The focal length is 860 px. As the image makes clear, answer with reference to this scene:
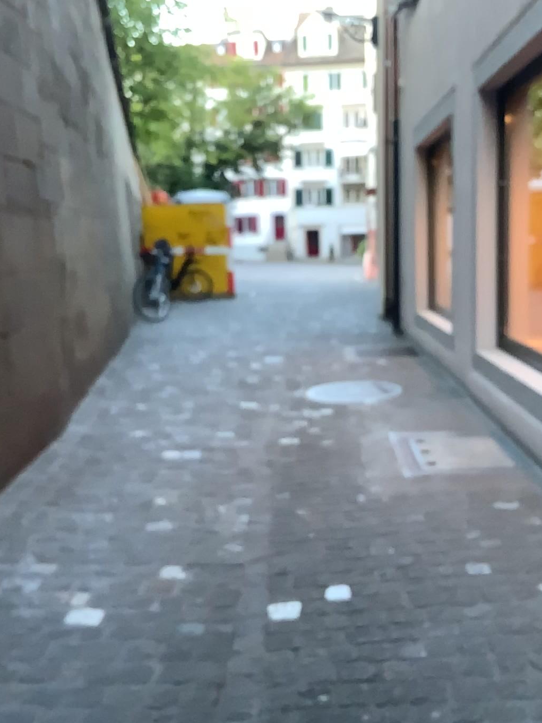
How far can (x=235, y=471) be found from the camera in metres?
4.34

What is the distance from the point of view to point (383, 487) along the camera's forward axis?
3961 millimetres

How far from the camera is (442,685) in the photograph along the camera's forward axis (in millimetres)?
2267

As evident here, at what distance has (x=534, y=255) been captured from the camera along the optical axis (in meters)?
4.58

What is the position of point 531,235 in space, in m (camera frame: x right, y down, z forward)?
(1.41, -0.68, 4.60)

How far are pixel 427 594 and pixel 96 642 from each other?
1.05m

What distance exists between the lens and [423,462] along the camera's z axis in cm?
429

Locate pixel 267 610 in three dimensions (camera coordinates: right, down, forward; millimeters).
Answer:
(-9, 799, 2787)

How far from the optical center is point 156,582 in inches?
119

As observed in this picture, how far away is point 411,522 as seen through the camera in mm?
3470

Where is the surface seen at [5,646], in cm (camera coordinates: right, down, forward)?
(-79, 84, 260)

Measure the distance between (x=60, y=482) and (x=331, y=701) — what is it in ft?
7.27

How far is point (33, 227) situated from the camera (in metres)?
4.89

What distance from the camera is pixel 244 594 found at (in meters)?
2.92
